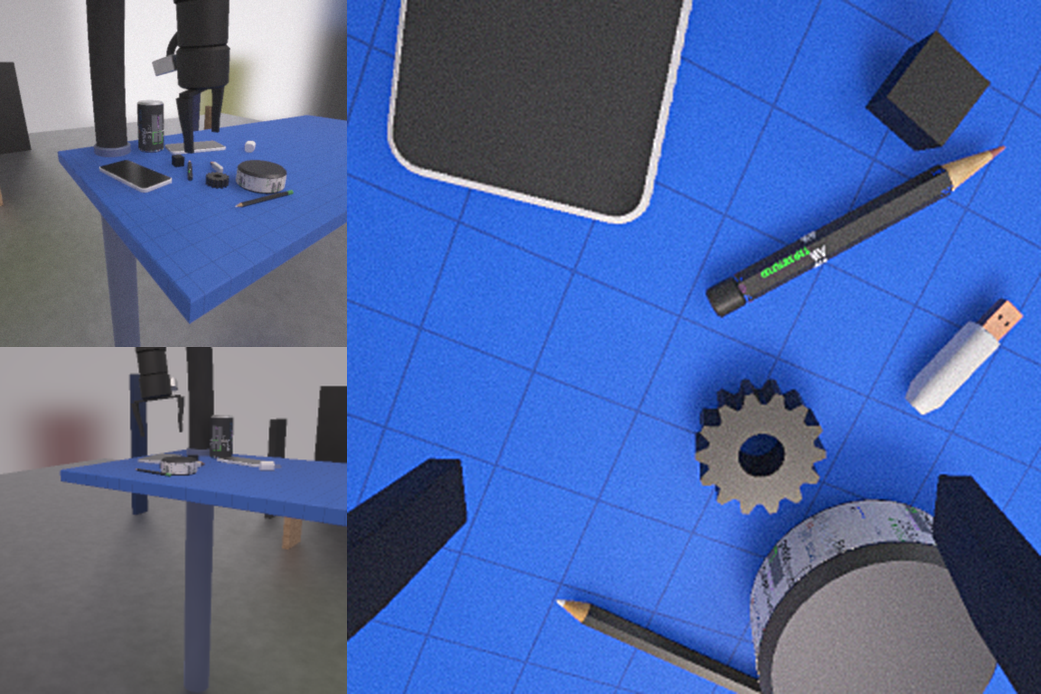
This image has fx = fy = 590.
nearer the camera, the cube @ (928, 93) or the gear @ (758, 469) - The cube.
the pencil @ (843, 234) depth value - 17.6 centimeters.
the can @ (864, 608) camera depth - 18.1 centimeters.
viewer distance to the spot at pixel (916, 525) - 19.1 centimeters.
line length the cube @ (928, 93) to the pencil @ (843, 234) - 4.5 centimeters.
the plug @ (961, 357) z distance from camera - 18.3 centimeters.
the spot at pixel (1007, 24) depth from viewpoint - 16.9 centimeters.
